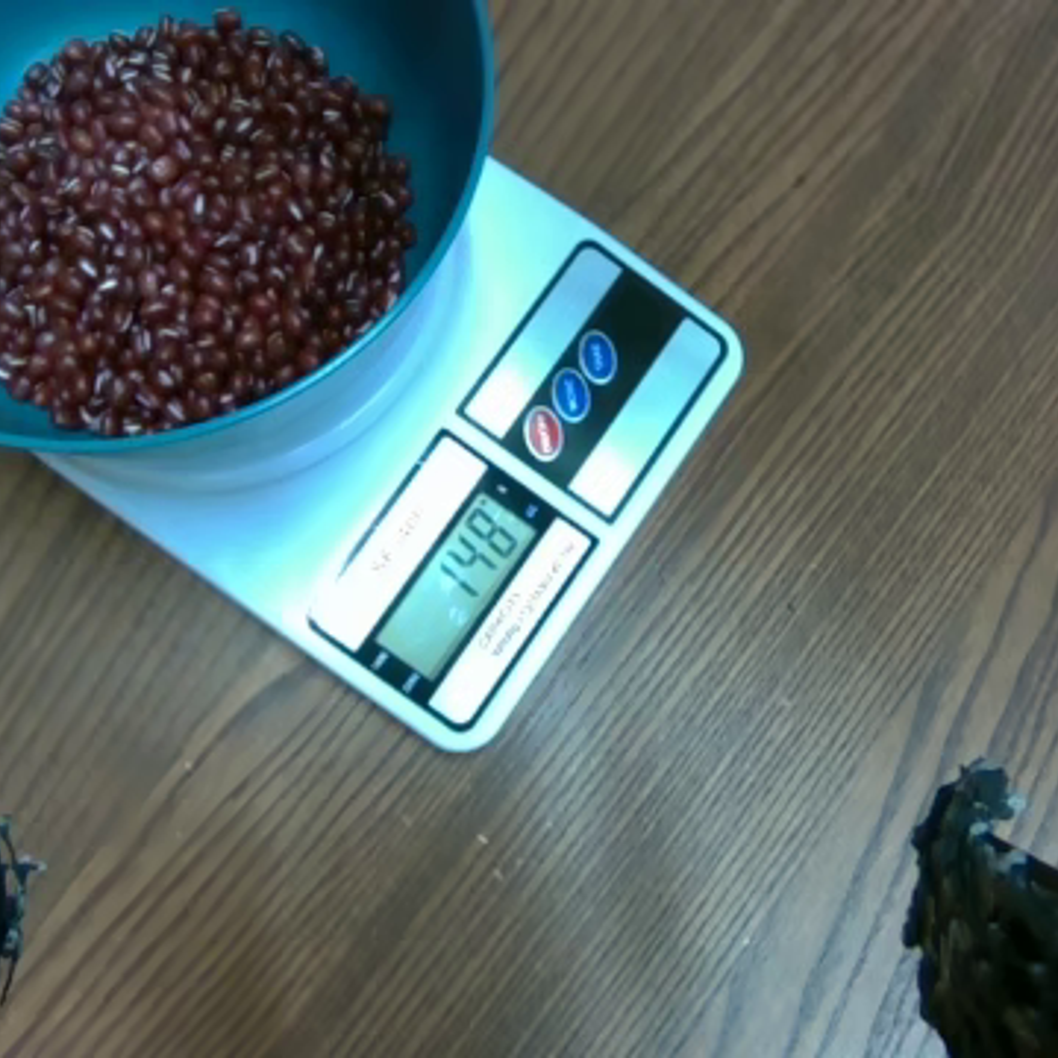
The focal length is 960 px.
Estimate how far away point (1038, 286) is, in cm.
31.1
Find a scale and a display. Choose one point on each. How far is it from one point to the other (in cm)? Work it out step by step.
Scale: pixel (407, 524), depth: about 26.9 cm
Display: pixel (459, 577), depth: about 27.0 cm
Difference across the image: about 2.1 cm
Depth difference = 27.0 - 26.9 = 0.1 cm
Distance = sqrt(difference across the image^2 + depth difference^2) = sqrt(2.1^2 + 0.1^2) = 2.1 cm
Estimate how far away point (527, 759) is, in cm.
27.8
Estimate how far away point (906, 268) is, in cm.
31.1
